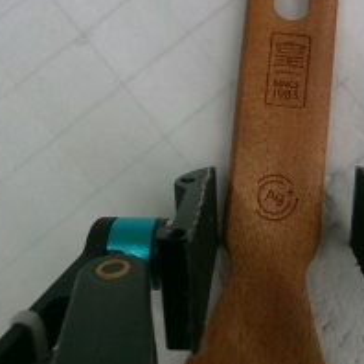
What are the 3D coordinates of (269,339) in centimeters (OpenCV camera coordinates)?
(2.2, 3.9, 9.6)

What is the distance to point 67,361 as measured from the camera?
51 millimetres

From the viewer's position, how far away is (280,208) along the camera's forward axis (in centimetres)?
9.8

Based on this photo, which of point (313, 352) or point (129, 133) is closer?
point (313, 352)

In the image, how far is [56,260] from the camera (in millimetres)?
117

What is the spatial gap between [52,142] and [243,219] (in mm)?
61

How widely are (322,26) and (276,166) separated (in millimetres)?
39

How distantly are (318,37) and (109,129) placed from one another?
6.3 cm

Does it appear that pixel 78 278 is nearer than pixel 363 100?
Yes

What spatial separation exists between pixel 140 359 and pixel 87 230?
0.069 metres

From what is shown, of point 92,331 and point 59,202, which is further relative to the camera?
point 59,202

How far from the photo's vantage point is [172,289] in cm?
6.9

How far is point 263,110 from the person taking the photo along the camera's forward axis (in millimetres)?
102

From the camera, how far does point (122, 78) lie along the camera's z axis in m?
0.119

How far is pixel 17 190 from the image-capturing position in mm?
120

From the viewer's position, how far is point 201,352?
0.098m

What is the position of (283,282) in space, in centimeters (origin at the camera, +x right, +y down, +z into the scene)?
(2.6, 2.5, 9.7)

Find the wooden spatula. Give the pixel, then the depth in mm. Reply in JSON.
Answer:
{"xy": [278, 159], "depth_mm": 100}
